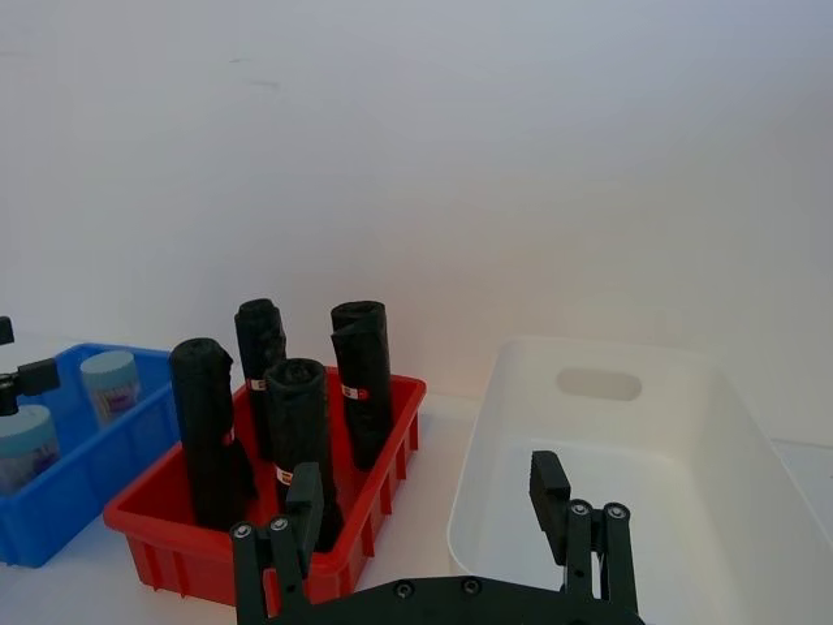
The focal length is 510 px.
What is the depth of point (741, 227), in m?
0.466
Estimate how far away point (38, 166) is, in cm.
66.4
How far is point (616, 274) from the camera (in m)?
0.513
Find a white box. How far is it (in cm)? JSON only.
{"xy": [648, 429], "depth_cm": 48.8}
